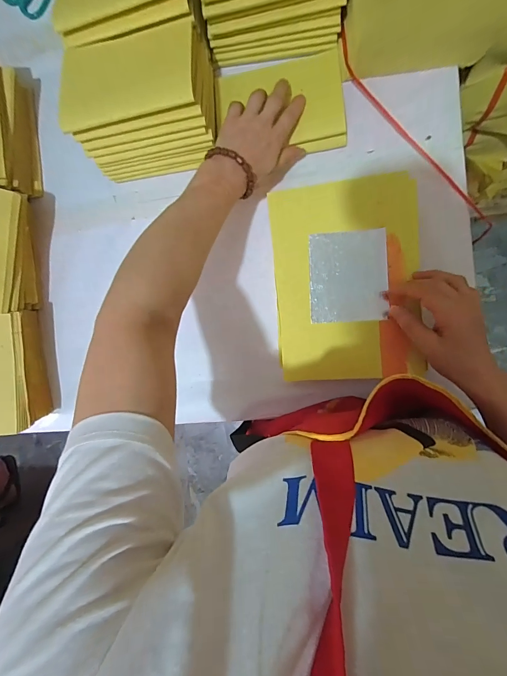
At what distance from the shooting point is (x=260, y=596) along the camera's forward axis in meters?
0.15

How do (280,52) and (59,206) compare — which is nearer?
(280,52)

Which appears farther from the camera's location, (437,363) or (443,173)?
(443,173)

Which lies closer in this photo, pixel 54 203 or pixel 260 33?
pixel 260 33

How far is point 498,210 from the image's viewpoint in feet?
3.77

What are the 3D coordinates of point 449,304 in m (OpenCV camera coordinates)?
(0.193, -0.032, 0.324)

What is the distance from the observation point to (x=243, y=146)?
362 millimetres

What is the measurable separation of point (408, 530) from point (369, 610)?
0.05 metres

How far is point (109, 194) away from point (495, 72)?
63.3 centimetres

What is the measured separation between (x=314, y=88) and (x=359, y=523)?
0.47m

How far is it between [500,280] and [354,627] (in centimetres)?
144.7

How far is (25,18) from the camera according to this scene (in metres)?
0.51

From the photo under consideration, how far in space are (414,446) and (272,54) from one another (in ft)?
1.66

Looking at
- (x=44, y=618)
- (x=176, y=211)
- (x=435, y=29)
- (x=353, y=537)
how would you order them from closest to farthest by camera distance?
(x=44, y=618), (x=353, y=537), (x=176, y=211), (x=435, y=29)

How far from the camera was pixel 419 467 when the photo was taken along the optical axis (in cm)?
19.8

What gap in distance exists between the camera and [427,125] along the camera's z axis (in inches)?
16.45

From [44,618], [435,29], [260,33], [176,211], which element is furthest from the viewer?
[260,33]

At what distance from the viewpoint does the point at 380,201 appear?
371 mm

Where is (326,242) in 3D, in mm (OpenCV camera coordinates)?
(87, -112, 388)

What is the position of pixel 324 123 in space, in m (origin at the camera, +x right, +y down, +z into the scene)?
(0.087, -0.263, 0.404)

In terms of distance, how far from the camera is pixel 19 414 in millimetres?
440

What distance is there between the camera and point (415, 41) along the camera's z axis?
1.257ft

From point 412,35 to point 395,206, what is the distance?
0.670 ft
